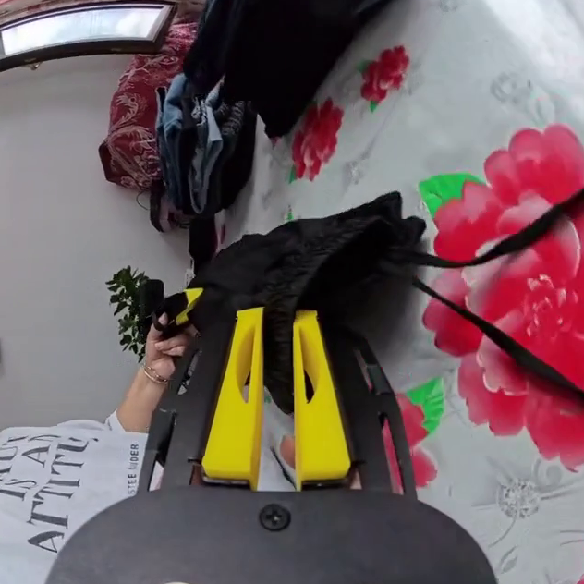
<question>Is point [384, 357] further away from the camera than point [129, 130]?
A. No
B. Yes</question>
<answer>A.</answer>
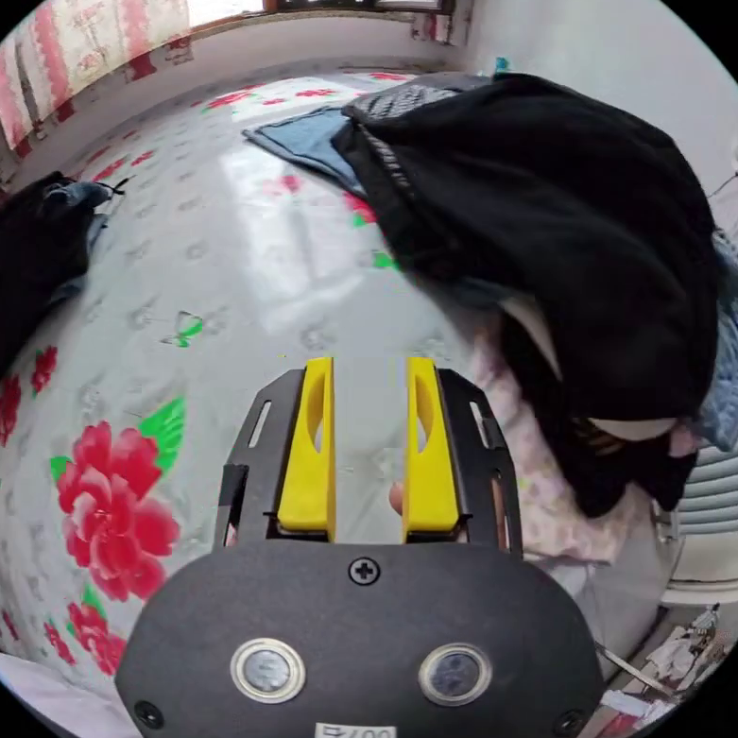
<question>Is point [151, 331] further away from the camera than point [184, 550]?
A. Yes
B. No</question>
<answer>A.</answer>
